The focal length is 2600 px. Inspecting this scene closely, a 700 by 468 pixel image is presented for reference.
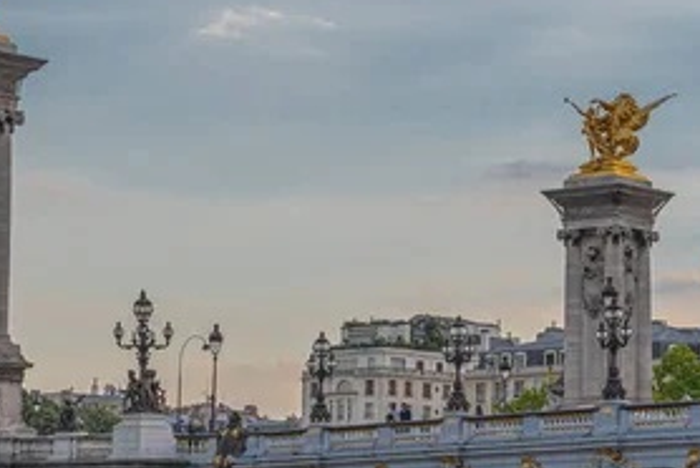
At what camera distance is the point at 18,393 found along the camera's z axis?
7372 cm

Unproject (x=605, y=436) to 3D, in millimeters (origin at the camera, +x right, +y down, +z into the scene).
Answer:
(5853, 4645, 59596)

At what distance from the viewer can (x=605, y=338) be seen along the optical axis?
75.4 meters

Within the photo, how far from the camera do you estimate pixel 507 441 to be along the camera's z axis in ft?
203

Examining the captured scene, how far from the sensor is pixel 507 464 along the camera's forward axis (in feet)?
203

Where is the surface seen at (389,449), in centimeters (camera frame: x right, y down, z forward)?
(98, 539, 6493)

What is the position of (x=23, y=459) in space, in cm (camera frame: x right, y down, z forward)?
(-889, 615, 7053)

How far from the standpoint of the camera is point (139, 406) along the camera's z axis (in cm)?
6926

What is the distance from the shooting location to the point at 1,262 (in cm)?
7369

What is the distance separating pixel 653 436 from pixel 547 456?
11.2 feet

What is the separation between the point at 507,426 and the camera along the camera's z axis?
63042 mm

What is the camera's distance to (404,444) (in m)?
64.7

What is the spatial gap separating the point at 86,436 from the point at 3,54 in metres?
11.6

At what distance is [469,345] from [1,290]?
13406 mm

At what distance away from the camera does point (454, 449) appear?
63000mm
